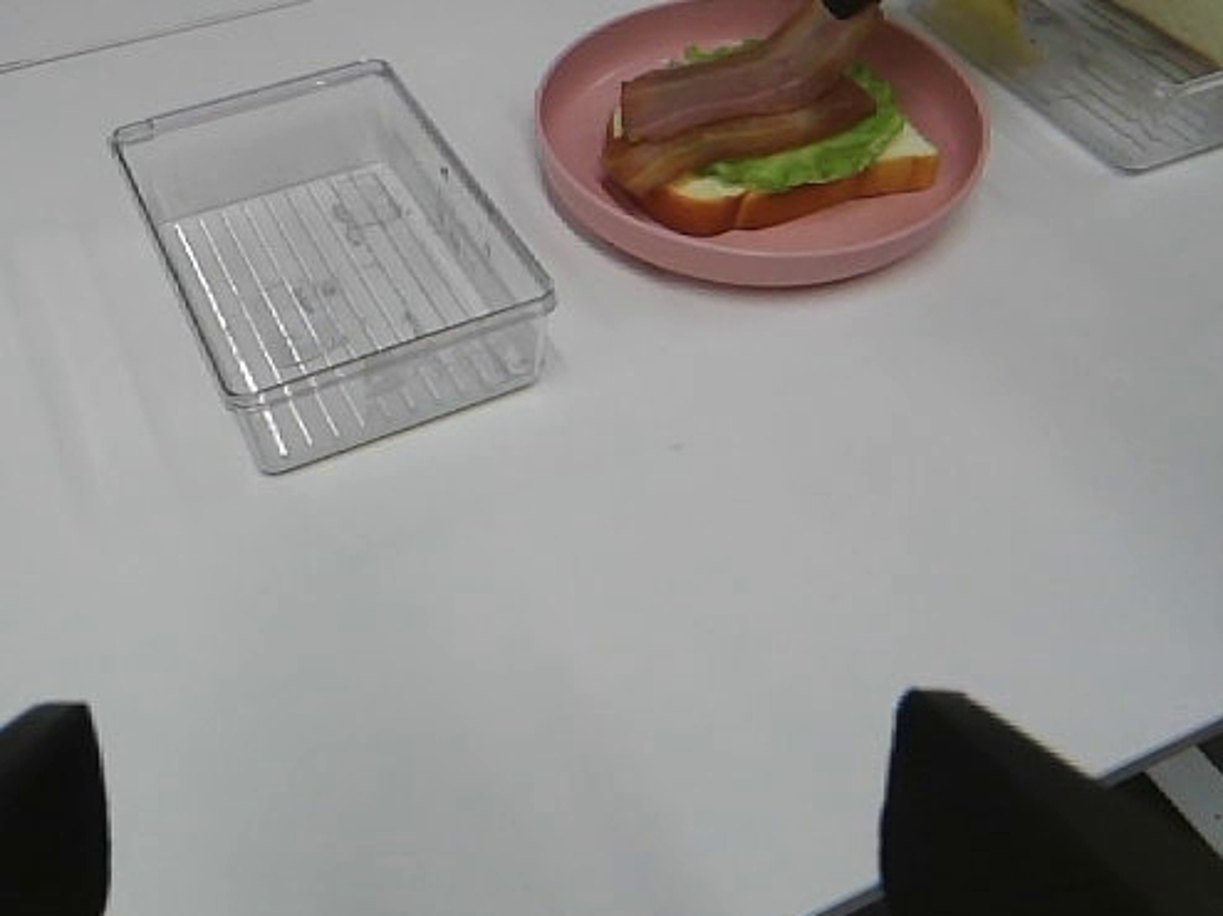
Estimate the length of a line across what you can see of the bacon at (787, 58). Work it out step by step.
True size ≈ 12.4 cm
Edges: (628, 135), (880, 14)
Apparent size = √((880 - 628)² + (135 - 14)²) = 280 px
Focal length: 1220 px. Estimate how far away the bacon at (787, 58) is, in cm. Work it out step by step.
Depth = focal length × true size / apparent size = 1220 × 12.4 / 280 = 54.0 cm
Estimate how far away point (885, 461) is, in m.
0.472
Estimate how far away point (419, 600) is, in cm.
43.5
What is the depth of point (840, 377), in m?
0.502
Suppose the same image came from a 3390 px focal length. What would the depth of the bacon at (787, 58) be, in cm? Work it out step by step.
Depth = focal length × true size / apparent size = 3390 × 12.4 / 280 = 150.1 cm
